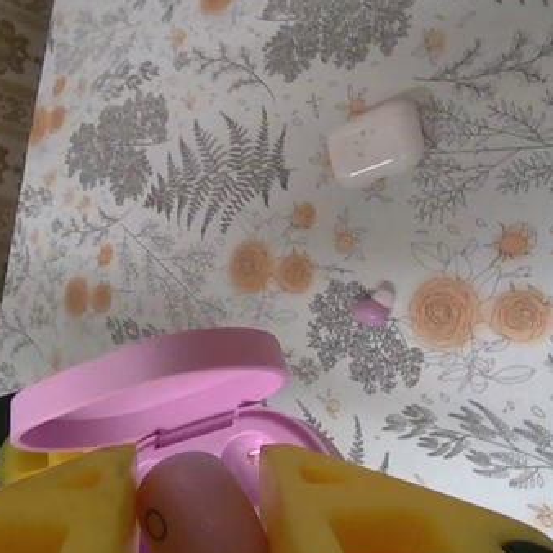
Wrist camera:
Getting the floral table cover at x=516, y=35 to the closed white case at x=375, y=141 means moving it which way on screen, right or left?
left
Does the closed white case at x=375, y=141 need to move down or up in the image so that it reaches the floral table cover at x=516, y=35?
up
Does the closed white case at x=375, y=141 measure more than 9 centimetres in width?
No.
